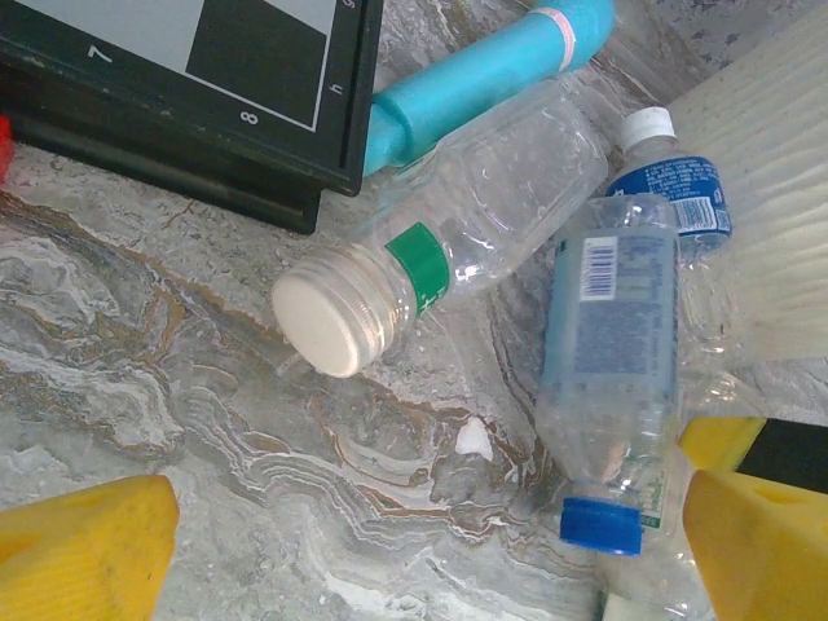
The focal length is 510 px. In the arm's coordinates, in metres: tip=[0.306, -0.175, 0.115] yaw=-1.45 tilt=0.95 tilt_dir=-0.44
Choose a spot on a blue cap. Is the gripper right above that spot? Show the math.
Blue cap: at (602, 527)
Going straight down, the gripper lands at: (252, 489)
Error right in the picture ≈ 0.127 m
Error up in the picture ≈ -0.014 m
Picture right, in the arm's axes = (cos(yaw), sin(yaw)) = (cos(-1.45), sin(-1.45)) = (0.121, -0.993)
Picture up, in the arm's axes = (-sin(yaw), cos(yaw)) = (0.993, 0.121)
Move = error right · picture right + error up · picture up = 0.127 · (0.121, -0.993) + (-0.014) · (0.993, 0.121) = (0.001, -0.128) m
Goal = tip + move = (0.306, -0.175) + (0.001, -0.128) = (0.307, -0.303) m
Length of the move = √(0.001² + (-0.128)²) = 0.128 m
Lined up (within 0.02 m)? 0.128 ≥ 0.02, so no
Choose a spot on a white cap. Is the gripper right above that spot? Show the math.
White cap: at (329, 321)
Going straight down, the gripper lands at: (252, 489)
Error right in the picture ≈ 0.004 m
Error up in the picture ≈ 0.049 m
Picture right, in the arm's axes = (cos(yaw), sin(yaw)) = (cos(-1.45), sin(-1.45)) = (0.121, -0.993)
Picture up, in the arm's axes = (-sin(yaw), cos(yaw)) = (0.993, 0.121)
Move = error right · picture right + error up · picture up = 0.004 · (0.121, -0.993) + 0.049 · (0.993, 0.121) = (0.049, 0.002) m
Goal = tip + move = (0.306, -0.175) + (0.049, 0.002) = (0.355, -0.173) m
Length of the move = √(0.049² + 0.002²) = 0.049 m
Lined up (within 0.02 m)? 0.049 ≥ 0.02, so no
